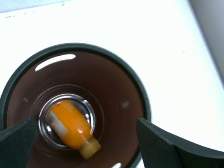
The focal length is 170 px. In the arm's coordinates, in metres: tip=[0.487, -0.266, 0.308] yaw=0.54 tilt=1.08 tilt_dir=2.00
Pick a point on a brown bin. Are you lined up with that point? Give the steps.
Brown bin: at (5, 101)
Spot straight below the gripper: (72, 127)
Gap right in the image ≈ -0.085 m
Gap up in the image ≈ 0.026 m
Image right, in the arm's axes = (cos(yaw), sin(yaw)) = (cos(0.54), sin(0.54)) = (0.858, 0.514)
Image up, in the arm's axes = (-sin(yaw), cos(yaw)) = (-0.514, 0.858)
Move = gap right * image right + gap up * image up = -0.085 * (0.858, 0.514) + 0.026 * (-0.514, 0.858) = (-0.086, -0.021) m
New position = tip + move = (0.487, -0.266) + (-0.086, -0.021) = (0.401, -0.287) m
Length of the move = sqrt((-0.086)^2 + (-0.021)^2) = 0.089 m
Lined up (within 0.02 m)? 0.089 >= 0.02, so no
